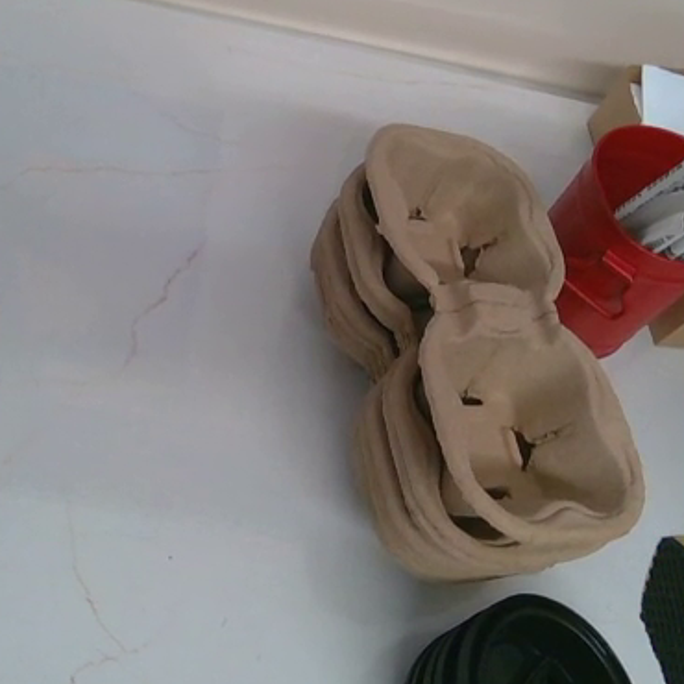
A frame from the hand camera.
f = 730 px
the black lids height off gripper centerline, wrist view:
down 0.216m
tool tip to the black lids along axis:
0.149m
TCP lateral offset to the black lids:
right 0.112m
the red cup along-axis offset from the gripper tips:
0.283m
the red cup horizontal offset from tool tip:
right 0.177m
